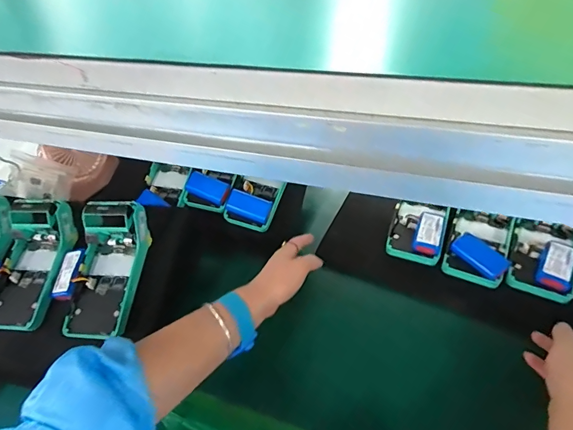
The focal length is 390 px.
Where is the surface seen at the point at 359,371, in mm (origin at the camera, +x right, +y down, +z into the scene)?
(90, 195, 488)

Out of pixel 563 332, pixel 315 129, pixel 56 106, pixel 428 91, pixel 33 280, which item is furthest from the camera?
pixel 33 280

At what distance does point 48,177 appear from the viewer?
0.60 metres

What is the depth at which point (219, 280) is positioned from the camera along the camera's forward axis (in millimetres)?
593

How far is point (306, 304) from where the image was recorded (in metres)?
0.54

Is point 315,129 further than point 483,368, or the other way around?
point 483,368

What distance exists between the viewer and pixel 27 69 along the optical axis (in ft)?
0.67

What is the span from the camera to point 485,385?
0.45 m

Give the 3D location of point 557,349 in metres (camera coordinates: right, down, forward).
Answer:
(0.278, 0.139, 0.418)

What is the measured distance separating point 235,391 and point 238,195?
0.28 metres

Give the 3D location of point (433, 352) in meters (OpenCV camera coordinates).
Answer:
(0.181, 0.169, 0.490)

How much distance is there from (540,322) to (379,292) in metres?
0.19

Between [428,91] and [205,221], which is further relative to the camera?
[205,221]

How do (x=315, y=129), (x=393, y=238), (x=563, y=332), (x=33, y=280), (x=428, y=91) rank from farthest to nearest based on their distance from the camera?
1. (x=393, y=238)
2. (x=33, y=280)
3. (x=563, y=332)
4. (x=315, y=129)
5. (x=428, y=91)

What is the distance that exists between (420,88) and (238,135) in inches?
3.38

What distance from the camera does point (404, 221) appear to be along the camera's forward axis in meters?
0.61

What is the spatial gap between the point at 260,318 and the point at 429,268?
0.848 ft

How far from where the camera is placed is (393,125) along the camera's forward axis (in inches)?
6.42

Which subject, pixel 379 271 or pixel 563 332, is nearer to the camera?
pixel 563 332

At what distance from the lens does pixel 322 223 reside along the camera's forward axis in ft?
2.21

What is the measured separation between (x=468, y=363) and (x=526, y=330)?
0.09m

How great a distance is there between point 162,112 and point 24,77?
0.09m

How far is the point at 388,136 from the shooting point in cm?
16.7
